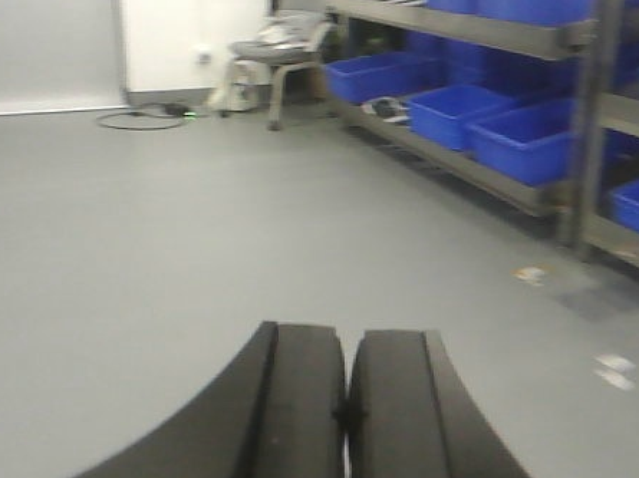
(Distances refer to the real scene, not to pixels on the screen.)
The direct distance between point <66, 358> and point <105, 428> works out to 0.3 m.
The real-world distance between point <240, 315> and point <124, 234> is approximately 0.7 m.
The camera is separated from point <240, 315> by 2.0 m.
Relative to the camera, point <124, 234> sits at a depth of 2.4 m.
